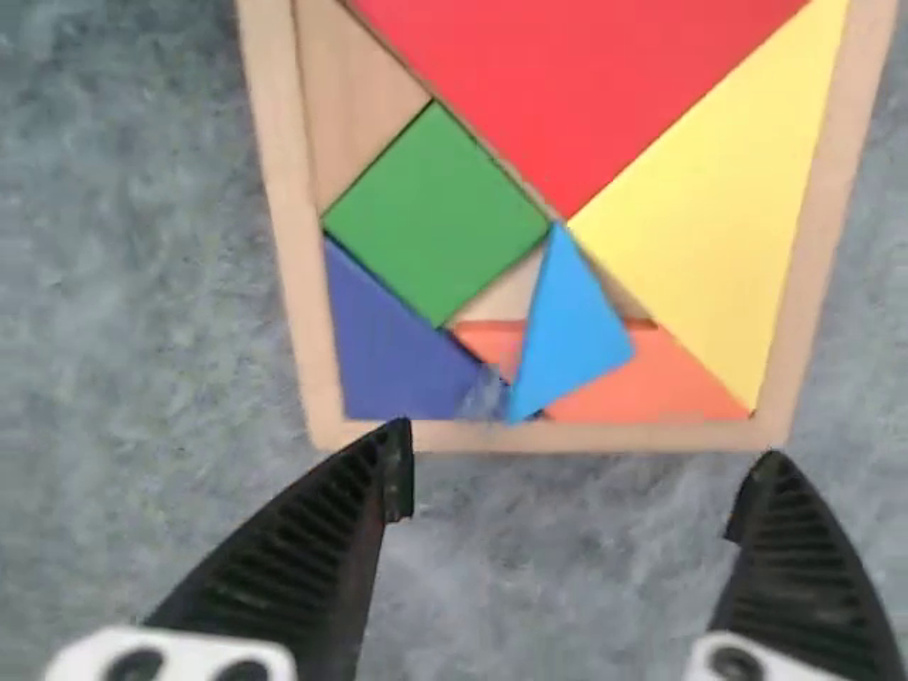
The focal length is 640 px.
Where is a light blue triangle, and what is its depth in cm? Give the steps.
Pixel: (569, 332)
Endpoints: (528, 321), (633, 347)
Span in the image = √((633 − 528)² + (347 − 321)²) = 108 px
Physical span ≈ 2.6 cm
Depth = focal length × physical span ÷ span in the image = 640 × 2.6 ÷ 108 = 15.4 cm
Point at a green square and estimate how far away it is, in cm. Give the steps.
Pixel: (433, 214)
Endpoints: (376, 161), (496, 280)
Span in the image = √((496 − 376)² + (280 − 161)²) = 169 px
Physical span ≈ 3.6 cm
Depth = focal length × physical span ÷ span in the image = 640 × 3.6 ÷ 169 = 13.6 cm
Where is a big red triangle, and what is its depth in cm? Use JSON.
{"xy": [580, 71], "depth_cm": 12.2}
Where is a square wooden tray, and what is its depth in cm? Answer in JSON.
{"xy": [298, 284], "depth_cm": 14.4}
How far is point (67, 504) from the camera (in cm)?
18.5
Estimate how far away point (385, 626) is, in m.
0.209
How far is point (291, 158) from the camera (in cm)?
13.1
